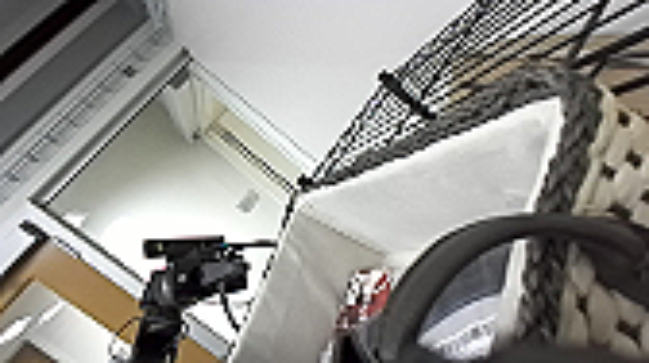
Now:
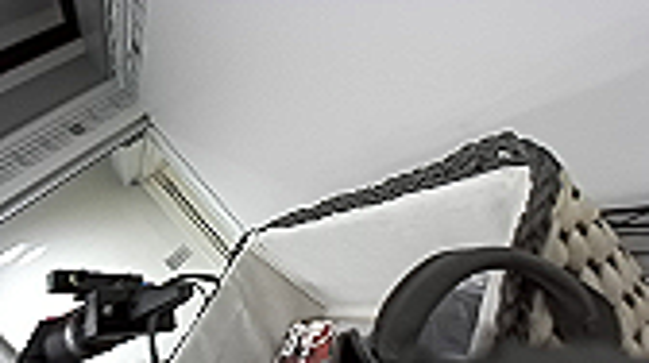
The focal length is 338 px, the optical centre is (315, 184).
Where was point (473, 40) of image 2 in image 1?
out of view
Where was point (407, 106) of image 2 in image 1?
out of view
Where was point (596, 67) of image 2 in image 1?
out of view
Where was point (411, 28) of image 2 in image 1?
out of view
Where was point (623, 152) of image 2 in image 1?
out of view
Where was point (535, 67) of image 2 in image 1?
out of view
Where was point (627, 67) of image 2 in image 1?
out of view
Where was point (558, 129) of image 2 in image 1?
out of view
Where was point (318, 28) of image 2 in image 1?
out of view
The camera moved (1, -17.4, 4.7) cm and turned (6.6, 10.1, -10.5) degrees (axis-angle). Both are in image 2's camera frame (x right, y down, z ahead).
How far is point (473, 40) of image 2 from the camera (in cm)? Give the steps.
Same point in image 1: out of view, so can't triangulate
Depth ~ 36.8 cm
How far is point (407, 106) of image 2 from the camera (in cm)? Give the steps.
Same point in image 1: out of view, so can't triangulate
Depth ~ 49.0 cm
